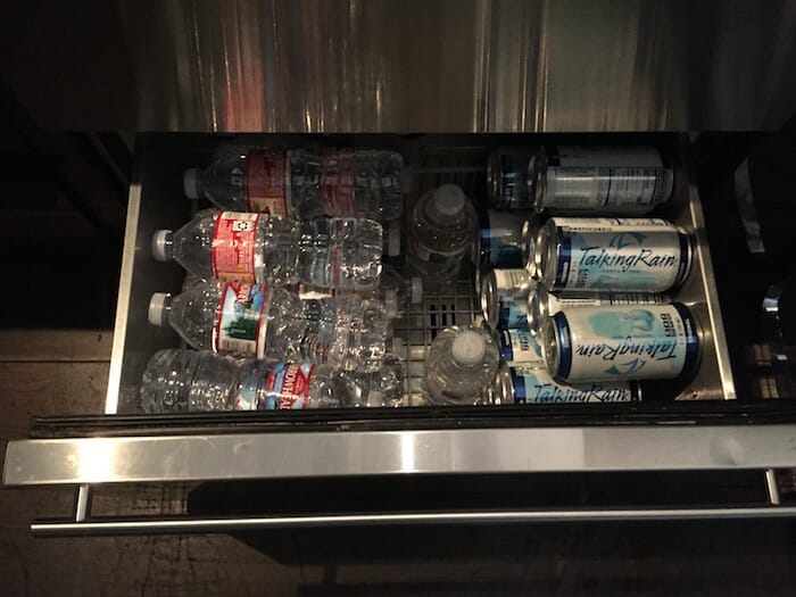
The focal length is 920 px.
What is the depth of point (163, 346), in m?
0.759
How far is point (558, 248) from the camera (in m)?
0.719
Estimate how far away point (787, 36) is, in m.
0.601
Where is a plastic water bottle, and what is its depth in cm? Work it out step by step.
Location: (276, 325)
Edge pixels: (149, 307), (386, 339)
Apparent size = √((386 - 149)² + (339 - 307)²) = 239 px
Actual size ≈ 19.8 cm
Depth = focal length · actual size / apparent size = 920 · 19.8 / 239 = 76.2 cm
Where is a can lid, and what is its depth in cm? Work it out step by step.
Location: (537, 179)
Edge pixels: (537, 212), (540, 147)
Apparent size = √((540 - 537)² + (212 - 147)²) = 65 px
Actual size ≈ 5.4 cm
Depth = focal length · actual size / apparent size = 920 · 5.4 / 65 = 76.4 cm
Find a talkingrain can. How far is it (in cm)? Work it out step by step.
Location: (621, 342)
Edge pixels: (542, 346), (701, 340)
Apparent size = √((701 - 542)² + (346 - 340)²) = 159 px
Actual size ≈ 12.1 cm
Depth = focal length · actual size / apparent size = 920 · 12.1 / 159 = 70.0 cm
